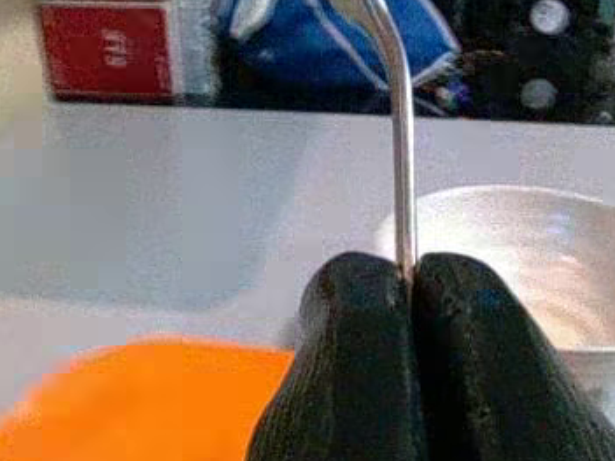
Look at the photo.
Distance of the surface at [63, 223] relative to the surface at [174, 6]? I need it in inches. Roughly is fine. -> Roughly 14 in.
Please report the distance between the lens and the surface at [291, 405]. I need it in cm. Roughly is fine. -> Roughly 7 cm from the viewpoint.
